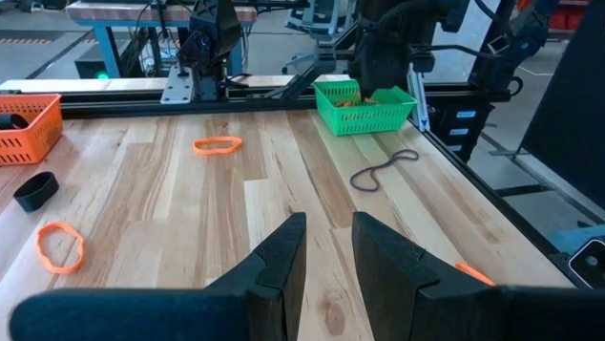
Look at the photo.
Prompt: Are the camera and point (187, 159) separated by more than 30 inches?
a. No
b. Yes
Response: a

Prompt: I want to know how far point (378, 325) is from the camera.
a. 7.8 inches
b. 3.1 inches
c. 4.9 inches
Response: b

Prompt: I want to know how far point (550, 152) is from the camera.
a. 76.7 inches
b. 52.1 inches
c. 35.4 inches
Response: a

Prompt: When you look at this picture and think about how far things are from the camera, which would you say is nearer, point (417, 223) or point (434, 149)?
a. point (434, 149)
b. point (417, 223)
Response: b

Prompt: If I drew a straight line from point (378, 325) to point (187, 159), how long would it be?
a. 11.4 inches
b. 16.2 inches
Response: b

